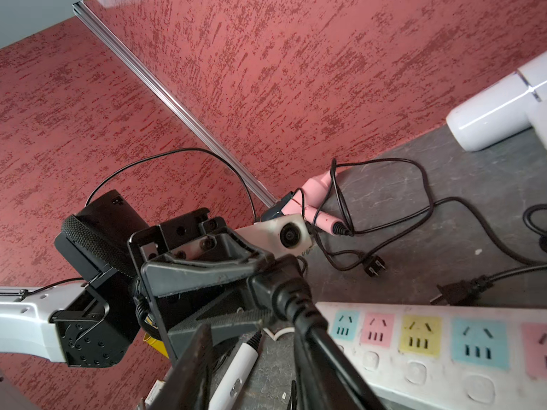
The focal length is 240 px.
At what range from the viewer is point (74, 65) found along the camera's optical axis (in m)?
0.716

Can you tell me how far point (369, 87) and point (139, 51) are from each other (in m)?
0.751

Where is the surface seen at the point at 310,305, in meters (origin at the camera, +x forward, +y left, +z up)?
(0.097, -0.014, -0.037)

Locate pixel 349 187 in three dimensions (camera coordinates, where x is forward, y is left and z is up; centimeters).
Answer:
(58.5, -17.7, 3.9)

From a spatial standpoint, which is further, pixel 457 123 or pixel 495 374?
pixel 457 123

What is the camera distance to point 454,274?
0.914 ft

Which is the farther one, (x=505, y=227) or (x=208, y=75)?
(x=208, y=75)

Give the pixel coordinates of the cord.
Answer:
[301, 311]

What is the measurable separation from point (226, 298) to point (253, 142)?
28.16 inches

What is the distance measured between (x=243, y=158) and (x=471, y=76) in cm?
66.0

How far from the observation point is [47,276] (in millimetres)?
589

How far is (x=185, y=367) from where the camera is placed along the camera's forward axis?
0.228ft

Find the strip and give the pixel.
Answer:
[467,347]

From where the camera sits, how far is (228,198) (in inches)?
36.19

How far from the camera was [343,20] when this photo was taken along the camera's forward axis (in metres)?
0.449

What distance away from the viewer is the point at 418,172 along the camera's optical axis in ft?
1.427

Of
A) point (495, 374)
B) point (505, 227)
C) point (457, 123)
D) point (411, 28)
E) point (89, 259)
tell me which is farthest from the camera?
point (411, 28)

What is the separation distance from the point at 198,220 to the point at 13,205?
2.459 ft

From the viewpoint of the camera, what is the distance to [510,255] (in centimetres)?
25.1
